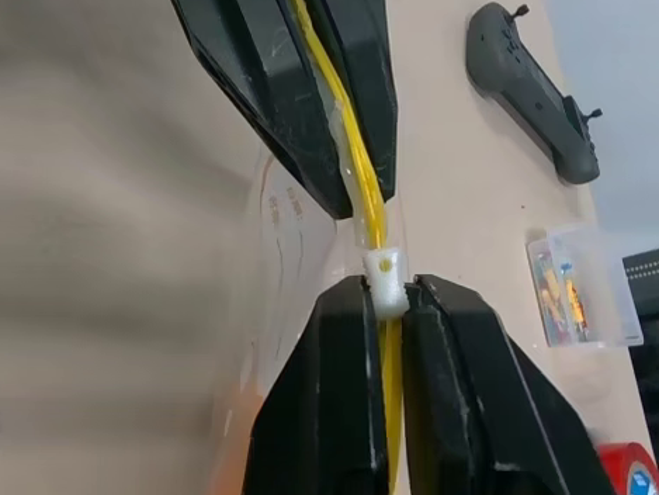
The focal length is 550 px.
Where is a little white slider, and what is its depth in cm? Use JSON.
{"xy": [384, 283], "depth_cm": 8.7}
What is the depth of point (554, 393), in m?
0.066
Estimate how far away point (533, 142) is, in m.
0.532
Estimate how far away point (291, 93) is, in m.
0.100
